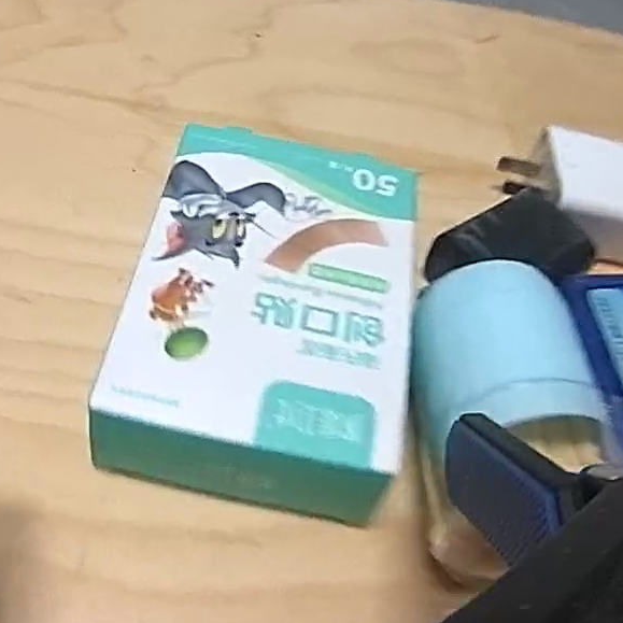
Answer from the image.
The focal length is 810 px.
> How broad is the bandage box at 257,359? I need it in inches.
2.6 inches
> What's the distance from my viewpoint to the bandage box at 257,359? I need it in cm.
17.8 centimeters
